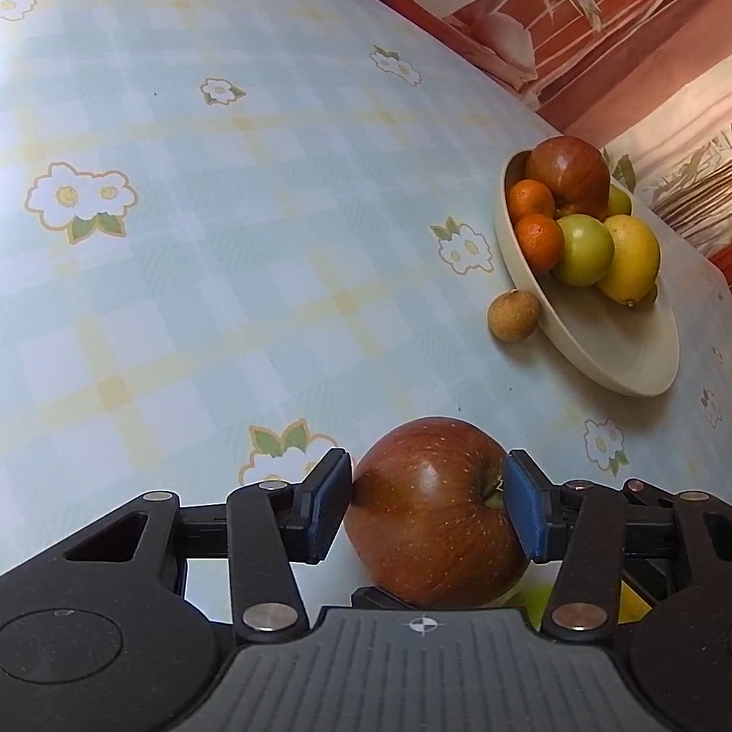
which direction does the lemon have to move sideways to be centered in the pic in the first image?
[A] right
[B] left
B

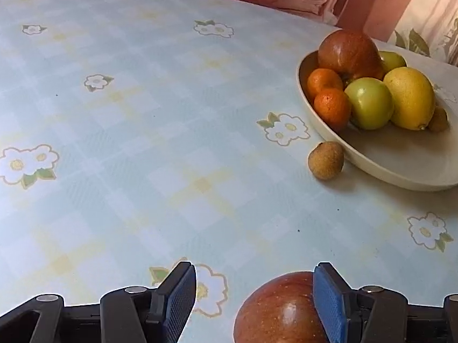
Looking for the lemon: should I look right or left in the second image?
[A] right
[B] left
A

